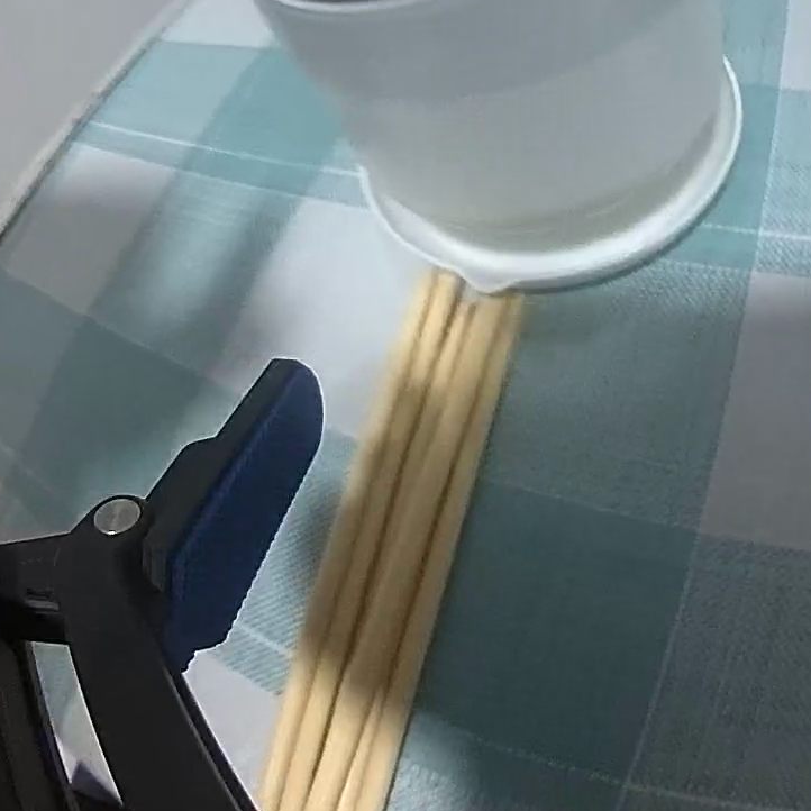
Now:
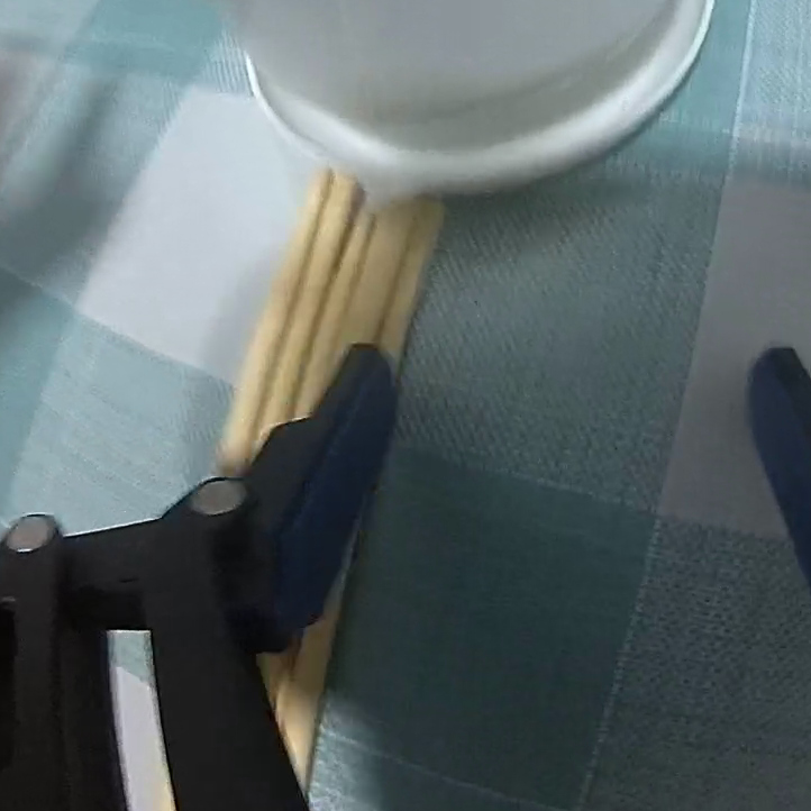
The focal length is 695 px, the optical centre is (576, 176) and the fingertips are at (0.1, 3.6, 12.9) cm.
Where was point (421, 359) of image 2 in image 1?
[509, 417]
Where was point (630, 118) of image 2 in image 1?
[676, 224]
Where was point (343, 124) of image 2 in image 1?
[444, 233]
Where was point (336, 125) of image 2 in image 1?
[438, 234]
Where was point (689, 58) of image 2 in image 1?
[722, 173]
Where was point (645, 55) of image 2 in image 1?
[686, 174]
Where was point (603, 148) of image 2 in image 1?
[655, 249]
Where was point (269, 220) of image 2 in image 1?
[382, 308]
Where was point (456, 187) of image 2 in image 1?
[537, 282]
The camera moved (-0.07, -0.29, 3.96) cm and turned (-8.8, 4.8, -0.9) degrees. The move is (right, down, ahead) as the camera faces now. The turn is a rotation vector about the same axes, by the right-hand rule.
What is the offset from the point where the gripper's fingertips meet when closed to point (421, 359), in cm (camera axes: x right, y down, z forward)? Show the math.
Same point in image 1: (509, 417)
Lens distortion: too large to triangulate
Depth ≈ 13.3 cm
Right of the camera ≈ -3.1 cm
Down from the camera ≈ 3.6 cm
From the fingertips = (right, down, depth) - fingertips = (-3.1, 3.6, 13.3) - (0.1, 3.6, 12.9) = (-3.2, 0.0, 0.4) cm
Would closing now pinch that exact spot? maybe
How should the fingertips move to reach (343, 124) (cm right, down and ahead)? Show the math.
Same point in image 1: (444, 233)
Lens distortion: too large to triangulate
Depth ≈ 14.3 cm
Right of the camera ≈ -5.0 cm
Down from the camera ≈ -1.1 cm
From the fingertips = (right, down, depth) - fingertips = (-5.0, -1.1, 14.3) - (0.1, 3.6, 12.9) = (-5.1, -4.7, 1.4) cm
Would closing now pinch that exact spot? no
